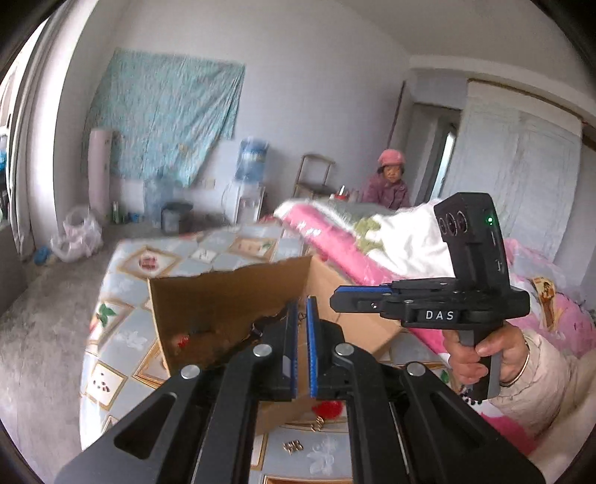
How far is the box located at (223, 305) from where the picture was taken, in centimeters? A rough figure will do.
35cm.

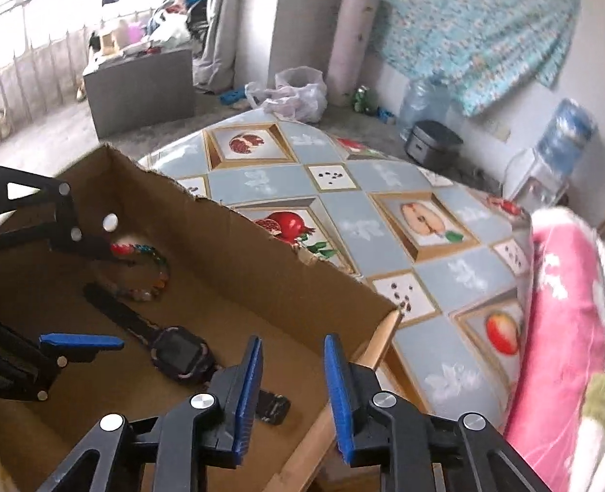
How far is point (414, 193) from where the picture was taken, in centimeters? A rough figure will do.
42cm.

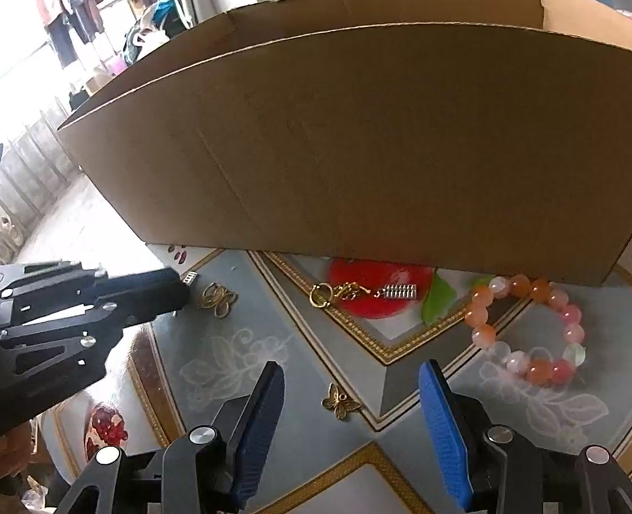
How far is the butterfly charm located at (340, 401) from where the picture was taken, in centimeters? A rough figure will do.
13cm.

